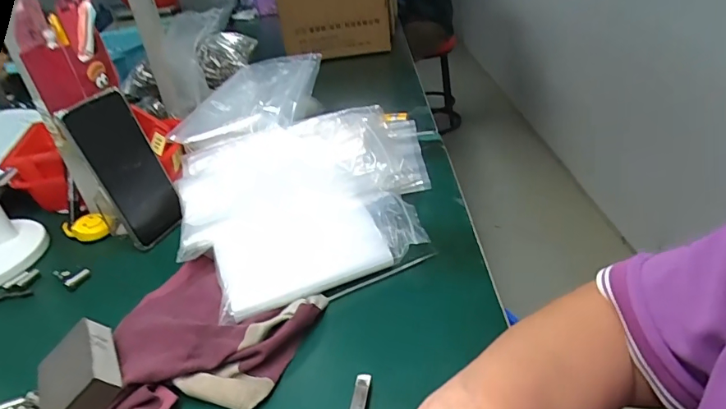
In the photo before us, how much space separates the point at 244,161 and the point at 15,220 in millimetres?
288

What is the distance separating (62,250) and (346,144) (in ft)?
1.133

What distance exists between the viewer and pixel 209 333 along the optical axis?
1.213ft

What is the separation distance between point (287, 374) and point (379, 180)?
23.9 cm

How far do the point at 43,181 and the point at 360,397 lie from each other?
1.629ft

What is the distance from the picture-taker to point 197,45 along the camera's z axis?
722mm

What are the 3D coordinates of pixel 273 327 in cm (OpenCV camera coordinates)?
(-7.1, 9.7, 36.9)

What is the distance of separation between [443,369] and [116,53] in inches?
39.78

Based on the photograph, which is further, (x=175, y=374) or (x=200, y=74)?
(x=200, y=74)

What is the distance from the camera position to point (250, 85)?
692mm

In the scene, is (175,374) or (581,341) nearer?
(581,341)

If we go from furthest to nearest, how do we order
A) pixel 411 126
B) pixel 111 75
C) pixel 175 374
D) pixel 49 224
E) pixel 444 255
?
pixel 411 126
pixel 49 224
pixel 111 75
pixel 444 255
pixel 175 374

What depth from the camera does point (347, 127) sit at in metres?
0.562

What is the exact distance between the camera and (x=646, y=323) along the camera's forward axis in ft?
0.975

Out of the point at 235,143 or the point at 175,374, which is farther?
the point at 235,143

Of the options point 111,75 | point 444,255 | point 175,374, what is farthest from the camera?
point 111,75

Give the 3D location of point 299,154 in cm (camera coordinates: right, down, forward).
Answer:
(-7.3, -5.7, 53.6)

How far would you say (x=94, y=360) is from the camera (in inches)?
12.72

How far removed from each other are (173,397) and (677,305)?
33.8cm

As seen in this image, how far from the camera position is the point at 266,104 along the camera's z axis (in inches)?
25.64

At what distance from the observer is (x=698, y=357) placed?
25.8 cm

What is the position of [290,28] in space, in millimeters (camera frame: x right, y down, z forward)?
(-180, -437, 1157)

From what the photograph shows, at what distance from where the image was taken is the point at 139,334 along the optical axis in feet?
1.205
